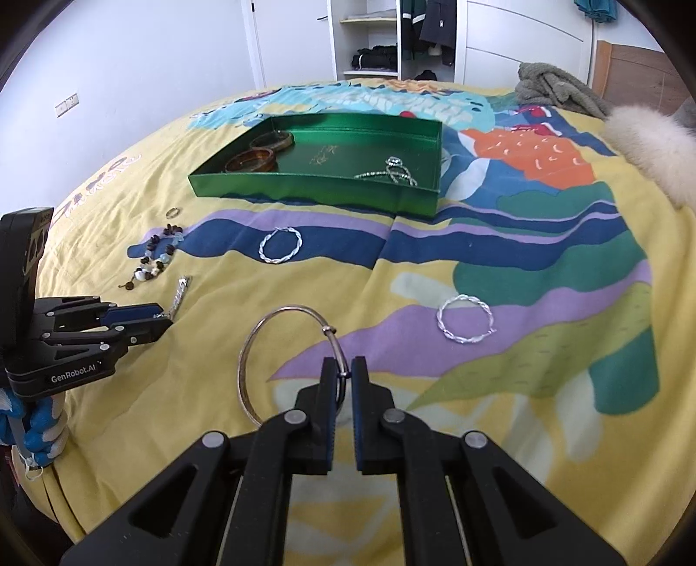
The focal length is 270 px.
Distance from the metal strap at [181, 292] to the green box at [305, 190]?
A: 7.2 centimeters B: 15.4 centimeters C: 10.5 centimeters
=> B
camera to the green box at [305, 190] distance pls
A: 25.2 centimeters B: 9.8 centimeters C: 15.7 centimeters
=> A
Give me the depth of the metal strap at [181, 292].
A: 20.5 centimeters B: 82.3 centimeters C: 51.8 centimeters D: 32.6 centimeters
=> A
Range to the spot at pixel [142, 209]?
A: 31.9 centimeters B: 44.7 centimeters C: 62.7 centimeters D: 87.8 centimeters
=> A
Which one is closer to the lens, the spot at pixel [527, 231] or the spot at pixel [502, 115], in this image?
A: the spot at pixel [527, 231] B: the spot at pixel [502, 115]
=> A
